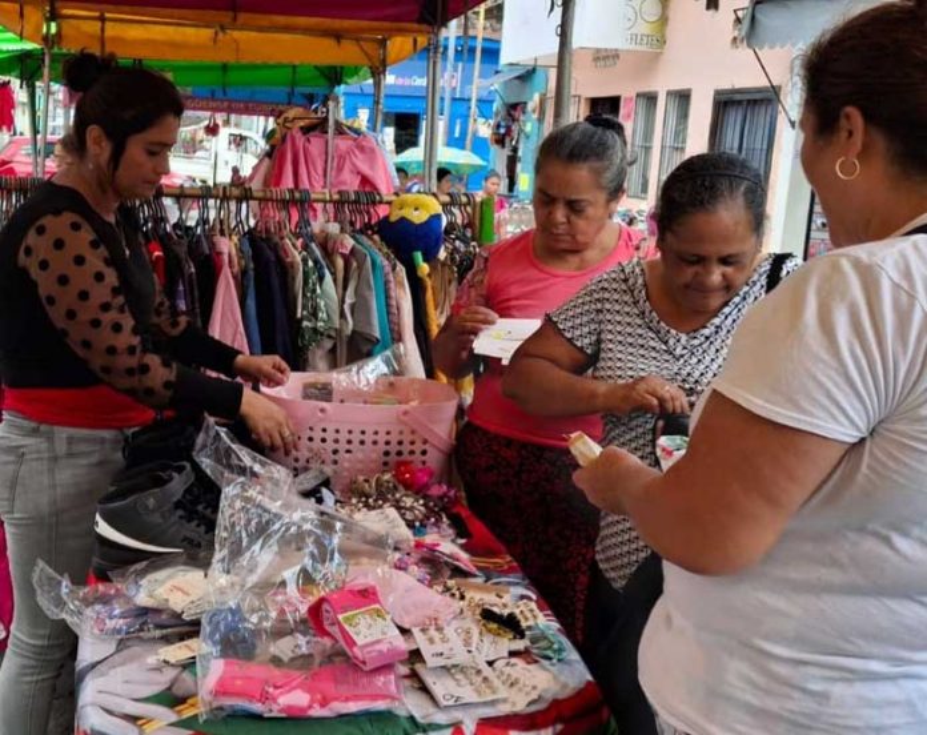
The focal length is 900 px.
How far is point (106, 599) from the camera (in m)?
1.33
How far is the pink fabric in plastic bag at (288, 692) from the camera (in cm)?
113.2
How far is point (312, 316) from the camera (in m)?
2.79
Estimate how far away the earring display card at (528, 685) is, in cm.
121.6
